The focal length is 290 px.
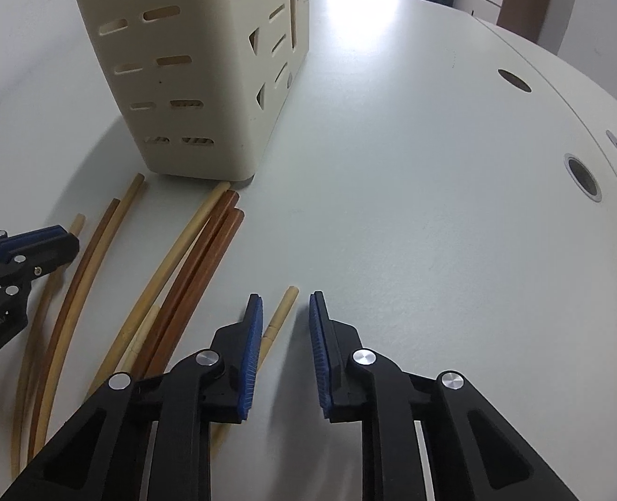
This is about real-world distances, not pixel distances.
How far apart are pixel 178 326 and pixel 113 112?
0.223m

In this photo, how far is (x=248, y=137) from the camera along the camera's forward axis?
139 mm

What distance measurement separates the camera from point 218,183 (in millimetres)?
158

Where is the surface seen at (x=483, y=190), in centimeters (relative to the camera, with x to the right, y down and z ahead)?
(11.7, -3.8, 16.4)

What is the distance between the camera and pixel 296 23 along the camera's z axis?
0.172m

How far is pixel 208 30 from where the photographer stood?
0.085 m

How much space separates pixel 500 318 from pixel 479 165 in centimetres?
11.2

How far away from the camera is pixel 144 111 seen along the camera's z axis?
4.71 inches

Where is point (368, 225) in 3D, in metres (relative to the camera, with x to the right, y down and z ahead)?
(0.031, -0.013, 0.147)

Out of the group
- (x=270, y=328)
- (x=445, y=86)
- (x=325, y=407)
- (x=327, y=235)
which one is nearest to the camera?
(x=325, y=407)

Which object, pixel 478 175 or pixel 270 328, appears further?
pixel 478 175

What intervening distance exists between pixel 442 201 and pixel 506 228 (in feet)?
0.157

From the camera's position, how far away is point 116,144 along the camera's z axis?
178 millimetres

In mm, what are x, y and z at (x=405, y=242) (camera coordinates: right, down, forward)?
(50, -4, 143)

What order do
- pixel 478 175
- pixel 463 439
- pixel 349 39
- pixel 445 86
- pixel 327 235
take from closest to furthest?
pixel 463 439, pixel 327 235, pixel 478 175, pixel 445 86, pixel 349 39

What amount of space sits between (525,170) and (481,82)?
5.69 inches

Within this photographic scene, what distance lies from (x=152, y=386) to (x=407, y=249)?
126 millimetres

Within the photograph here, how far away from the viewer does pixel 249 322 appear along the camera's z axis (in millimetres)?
101

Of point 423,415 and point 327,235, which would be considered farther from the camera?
point 327,235

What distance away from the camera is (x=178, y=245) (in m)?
0.136

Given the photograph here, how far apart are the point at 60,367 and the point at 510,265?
0.834 ft

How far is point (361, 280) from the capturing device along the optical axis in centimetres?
13.2

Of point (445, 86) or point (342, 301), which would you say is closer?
point (342, 301)
